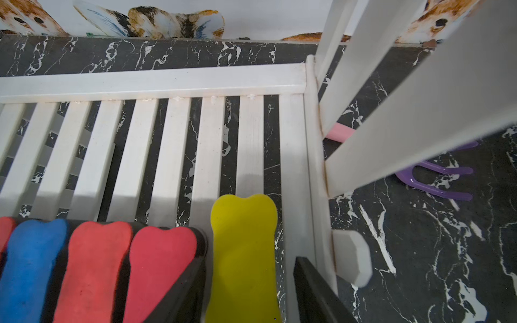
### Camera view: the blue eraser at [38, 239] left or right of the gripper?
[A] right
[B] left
[B] left

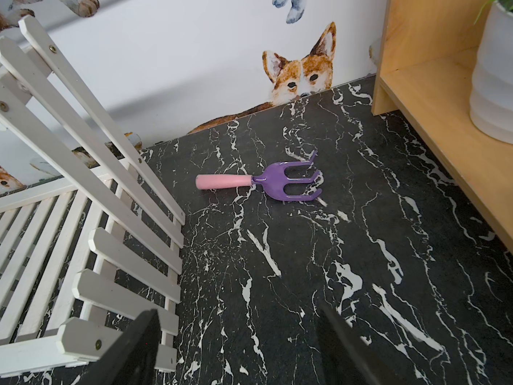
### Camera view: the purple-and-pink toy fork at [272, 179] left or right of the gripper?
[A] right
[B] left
[A] right

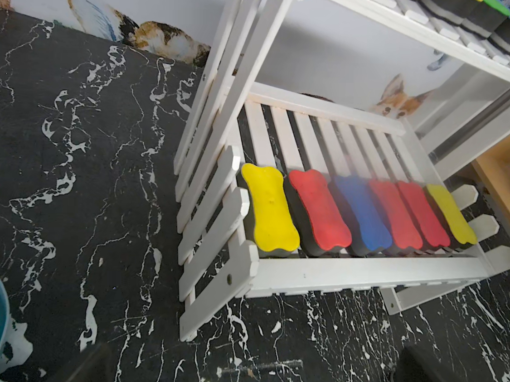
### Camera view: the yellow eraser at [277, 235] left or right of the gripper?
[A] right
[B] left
[A] right

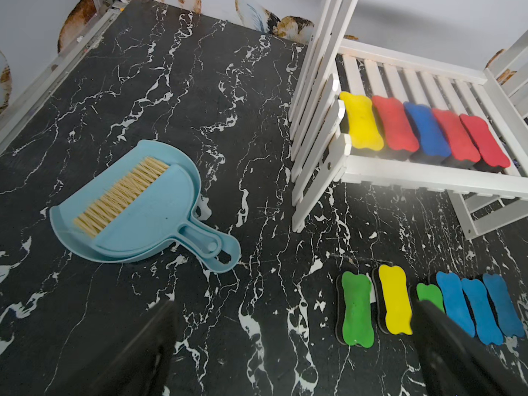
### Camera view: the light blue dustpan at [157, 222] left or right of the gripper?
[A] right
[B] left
[B] left

